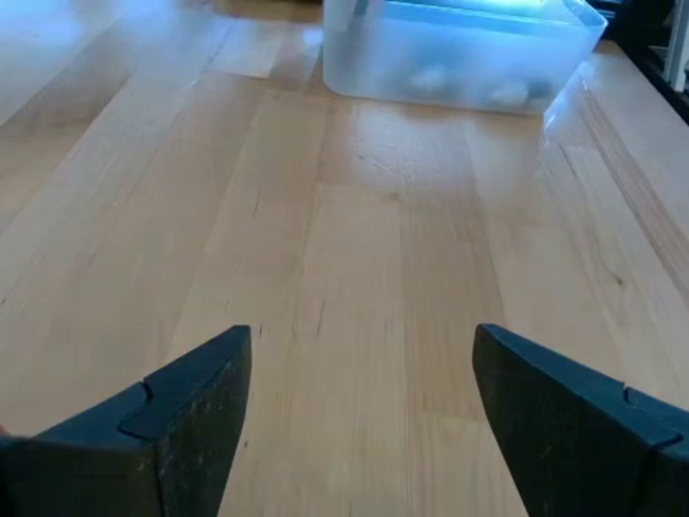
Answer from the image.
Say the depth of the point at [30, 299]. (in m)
From where the picture was taken, the point at [30, 299] is about 0.18 meters away.
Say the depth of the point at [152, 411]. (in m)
From where the picture was taken, the point at [152, 411] is about 0.06 meters away.
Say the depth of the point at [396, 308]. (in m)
From where the picture was taken, the point at [396, 308] is about 0.21 meters away.
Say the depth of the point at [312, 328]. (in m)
From where the picture was taken, the point at [312, 328] is about 0.20 meters away.
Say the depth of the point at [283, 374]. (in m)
From where the picture was taken, the point at [283, 374] is about 0.18 meters away.
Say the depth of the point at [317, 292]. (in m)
From where the picture was taken, the point at [317, 292] is about 0.21 meters away.
